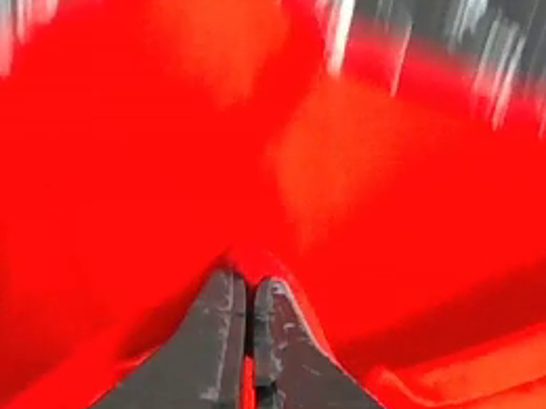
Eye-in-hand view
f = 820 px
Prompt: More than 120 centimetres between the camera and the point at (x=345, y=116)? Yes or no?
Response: No

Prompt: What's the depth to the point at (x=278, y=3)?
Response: 49.4 centimetres

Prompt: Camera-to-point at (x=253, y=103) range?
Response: 47.0 centimetres

